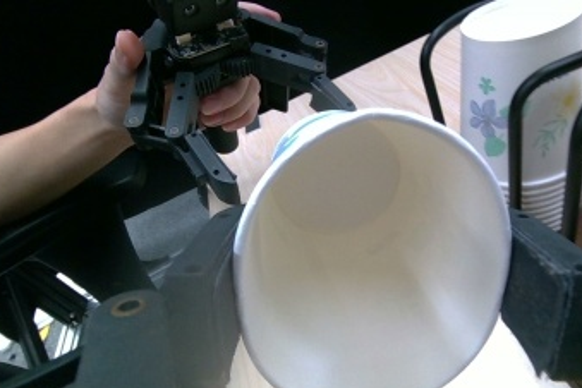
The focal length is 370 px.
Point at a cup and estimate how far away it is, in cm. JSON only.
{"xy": [371, 261], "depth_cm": 13.1}
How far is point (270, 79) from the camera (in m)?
0.241
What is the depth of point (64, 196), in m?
0.375
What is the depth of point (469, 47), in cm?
17.7
